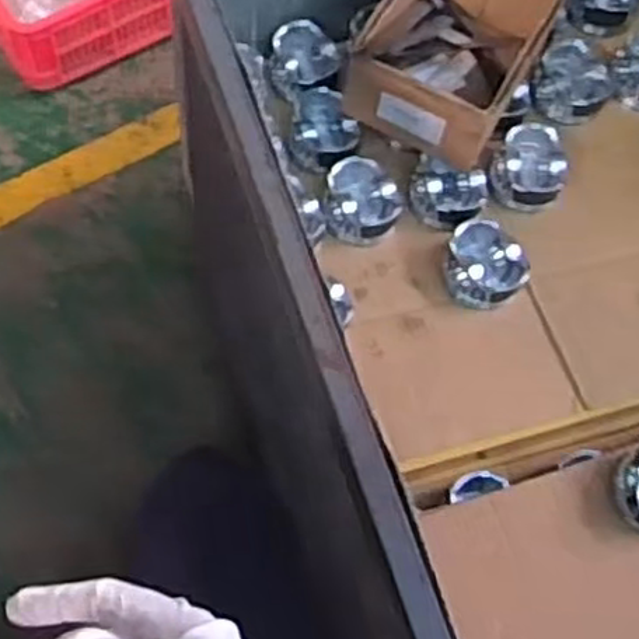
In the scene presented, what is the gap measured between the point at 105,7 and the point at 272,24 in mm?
468

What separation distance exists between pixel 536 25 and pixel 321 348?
19.51 inches

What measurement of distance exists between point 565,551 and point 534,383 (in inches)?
6.34

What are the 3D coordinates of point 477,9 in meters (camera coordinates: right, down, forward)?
(0.162, -0.323, 0.986)

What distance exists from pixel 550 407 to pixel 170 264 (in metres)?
0.710

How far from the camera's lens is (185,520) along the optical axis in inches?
28.89

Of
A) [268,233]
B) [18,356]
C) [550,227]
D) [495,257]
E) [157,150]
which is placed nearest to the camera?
[268,233]

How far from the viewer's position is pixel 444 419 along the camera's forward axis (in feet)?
2.954

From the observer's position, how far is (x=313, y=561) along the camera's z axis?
771 mm

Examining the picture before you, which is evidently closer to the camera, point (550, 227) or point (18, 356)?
point (550, 227)

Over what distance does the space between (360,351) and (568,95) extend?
37.9cm

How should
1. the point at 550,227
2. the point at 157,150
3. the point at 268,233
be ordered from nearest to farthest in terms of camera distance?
the point at 268,233, the point at 550,227, the point at 157,150

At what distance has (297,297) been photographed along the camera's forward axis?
62.4cm

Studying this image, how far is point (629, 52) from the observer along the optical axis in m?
1.060

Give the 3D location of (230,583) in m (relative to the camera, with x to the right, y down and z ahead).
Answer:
(-0.071, 0.208, 0.734)

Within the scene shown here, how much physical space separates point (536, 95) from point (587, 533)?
48.5cm

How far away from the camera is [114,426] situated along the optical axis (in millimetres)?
1242

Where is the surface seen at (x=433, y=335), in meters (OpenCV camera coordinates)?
(0.112, 0.016, 0.944)

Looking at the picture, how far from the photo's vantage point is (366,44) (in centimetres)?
88.8

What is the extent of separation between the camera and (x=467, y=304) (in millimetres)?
969

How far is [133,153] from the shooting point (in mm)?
1412

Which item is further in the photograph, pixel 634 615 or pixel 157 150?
pixel 157 150

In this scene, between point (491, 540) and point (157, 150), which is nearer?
point (491, 540)
